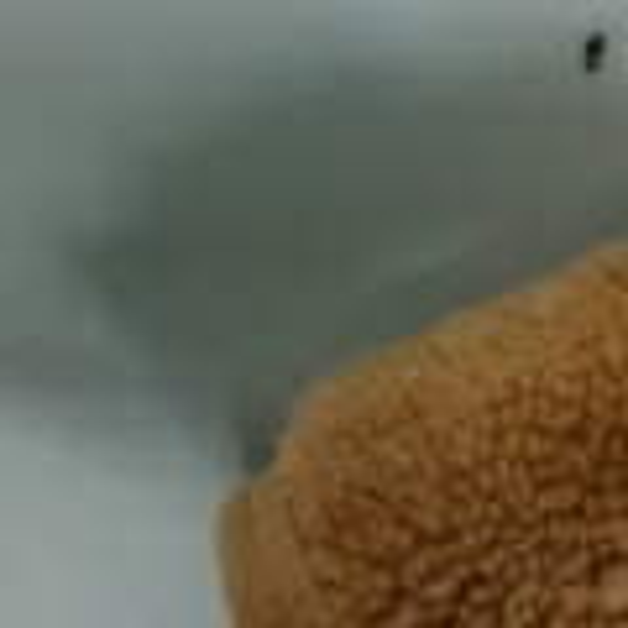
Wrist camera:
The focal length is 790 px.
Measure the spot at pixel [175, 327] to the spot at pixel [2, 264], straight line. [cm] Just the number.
1.7

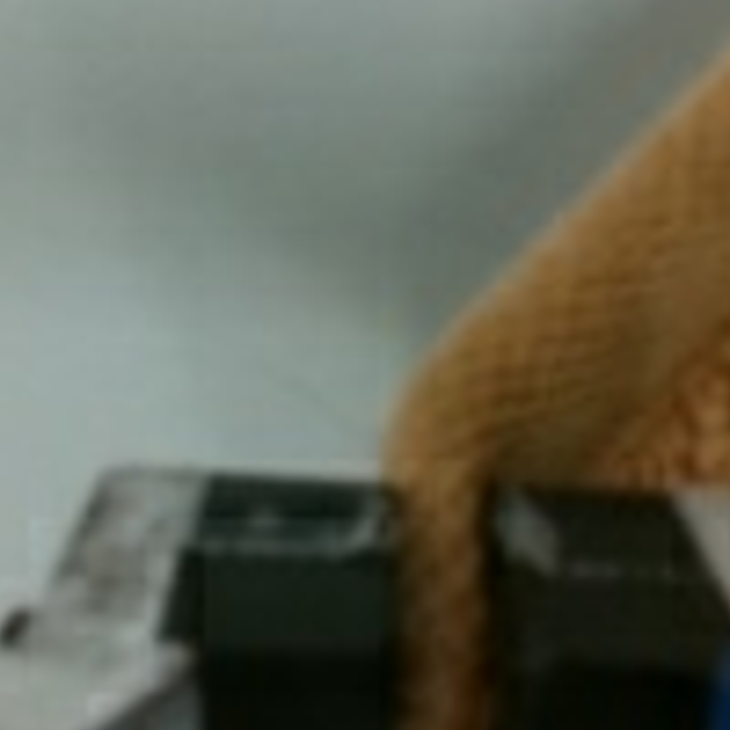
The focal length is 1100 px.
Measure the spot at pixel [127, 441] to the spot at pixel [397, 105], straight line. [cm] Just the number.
5.1

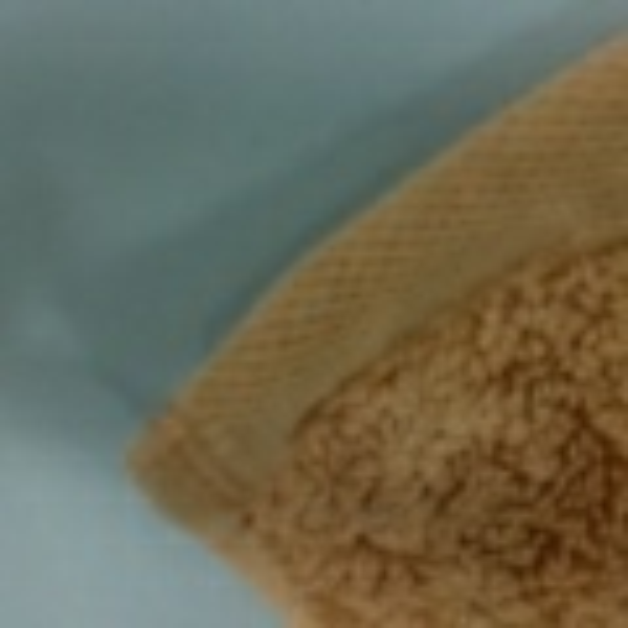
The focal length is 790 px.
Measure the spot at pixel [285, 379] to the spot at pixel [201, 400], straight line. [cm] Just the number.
0.8

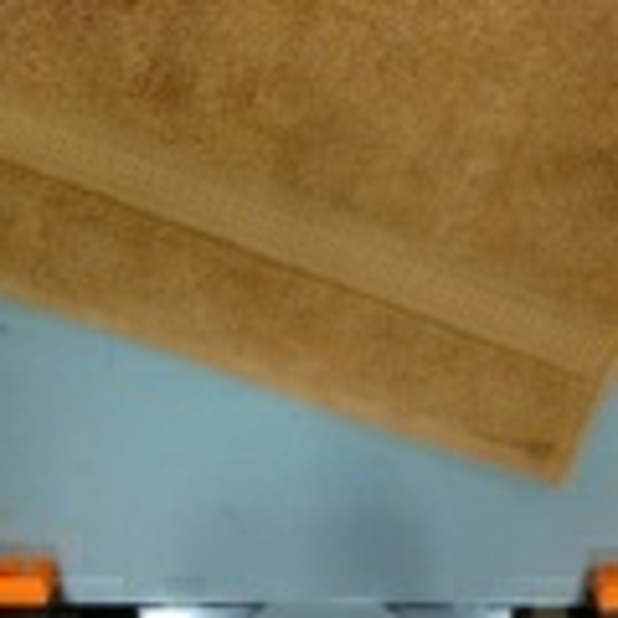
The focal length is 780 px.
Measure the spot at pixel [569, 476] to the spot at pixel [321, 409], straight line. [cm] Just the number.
12.2

